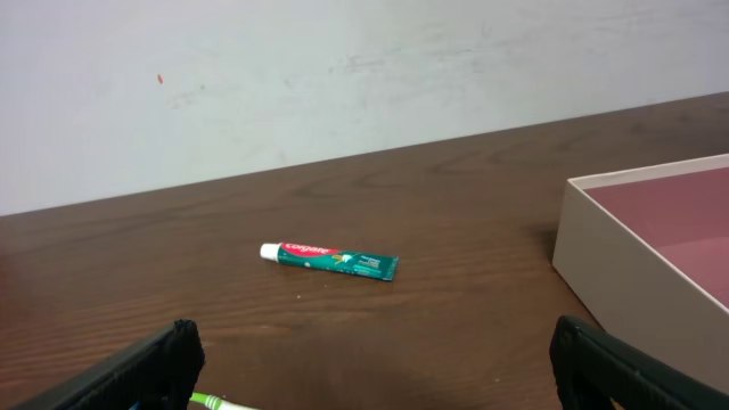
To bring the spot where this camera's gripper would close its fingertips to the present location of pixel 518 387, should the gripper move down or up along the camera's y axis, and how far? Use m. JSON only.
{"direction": "down", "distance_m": 0.092}

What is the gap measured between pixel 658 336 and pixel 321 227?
1.090ft

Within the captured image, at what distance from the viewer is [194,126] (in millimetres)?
570

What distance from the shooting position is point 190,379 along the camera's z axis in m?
0.090

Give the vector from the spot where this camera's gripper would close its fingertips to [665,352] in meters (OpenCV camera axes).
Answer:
(0.188, 0.058, 0.134)

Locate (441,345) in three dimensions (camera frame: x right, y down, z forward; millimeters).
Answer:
(58, 110, 291)

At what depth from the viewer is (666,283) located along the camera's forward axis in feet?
0.724

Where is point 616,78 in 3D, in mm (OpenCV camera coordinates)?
(420, -216, 617)

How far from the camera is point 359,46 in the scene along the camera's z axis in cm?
54.2

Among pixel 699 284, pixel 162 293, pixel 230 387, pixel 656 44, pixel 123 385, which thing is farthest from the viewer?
pixel 656 44

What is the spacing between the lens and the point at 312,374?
284 millimetres

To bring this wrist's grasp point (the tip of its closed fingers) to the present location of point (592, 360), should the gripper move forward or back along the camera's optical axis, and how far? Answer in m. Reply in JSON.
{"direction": "back", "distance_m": 0.017}

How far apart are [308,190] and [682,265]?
0.432 m

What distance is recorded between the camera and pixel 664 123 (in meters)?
0.585

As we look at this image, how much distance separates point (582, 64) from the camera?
598 mm

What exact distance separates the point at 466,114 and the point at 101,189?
0.614 meters

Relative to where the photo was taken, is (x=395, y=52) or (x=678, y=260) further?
(x=395, y=52)

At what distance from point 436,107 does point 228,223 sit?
0.368 metres

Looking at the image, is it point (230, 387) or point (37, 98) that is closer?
point (230, 387)

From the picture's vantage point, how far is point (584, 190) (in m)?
0.298

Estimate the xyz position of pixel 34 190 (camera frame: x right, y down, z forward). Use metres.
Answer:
(-0.535, -0.024, 0.587)

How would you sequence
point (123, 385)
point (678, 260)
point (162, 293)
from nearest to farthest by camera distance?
point (123, 385) < point (678, 260) < point (162, 293)

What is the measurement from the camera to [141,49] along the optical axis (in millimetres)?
509

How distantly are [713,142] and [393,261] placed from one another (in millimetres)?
501

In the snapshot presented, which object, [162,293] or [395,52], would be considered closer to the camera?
[162,293]

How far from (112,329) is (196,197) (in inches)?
9.99

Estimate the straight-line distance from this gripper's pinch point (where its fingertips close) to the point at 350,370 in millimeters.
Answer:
209
